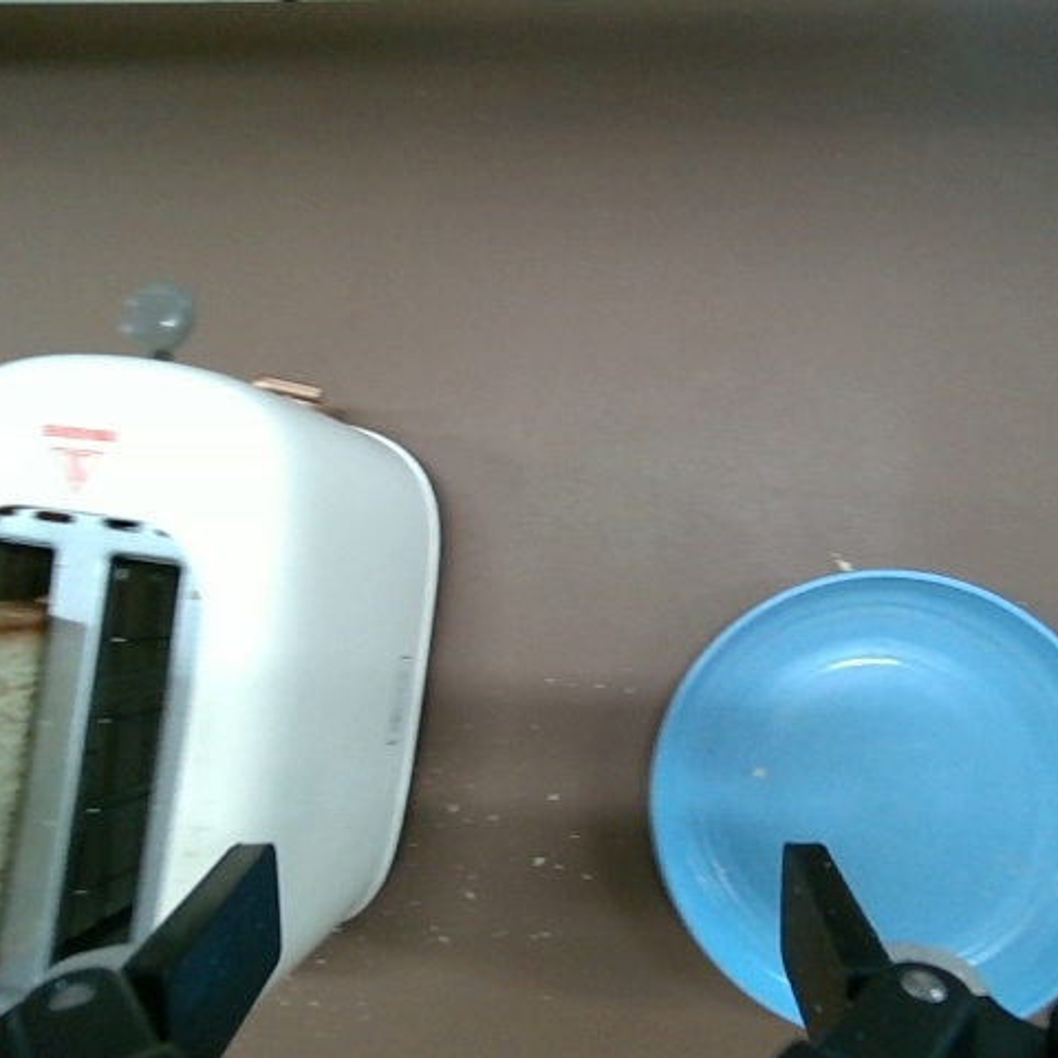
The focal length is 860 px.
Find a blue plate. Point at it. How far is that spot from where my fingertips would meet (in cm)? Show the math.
Where the fingertips would meet: pixel (534, 861), depth ≈ 16.4 cm
Blue plate: pixel (895, 717), depth ≈ 37.5 cm
Ahead = object depth − fingertip depth = 37.5 − 16.4 = 21.1 cm
Right of the fingertips ≈ 14.6 cm
Down from the fingertips ≈ 1.6 cm
Distance = √(ahead² + right² + down²) = √(21.1² + 14.6² + 1.6²) = 25.7 cm
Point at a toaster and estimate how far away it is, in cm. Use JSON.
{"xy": [214, 534], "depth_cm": 24.9}
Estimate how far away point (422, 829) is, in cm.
40.1
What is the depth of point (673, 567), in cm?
39.4
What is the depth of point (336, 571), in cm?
28.3
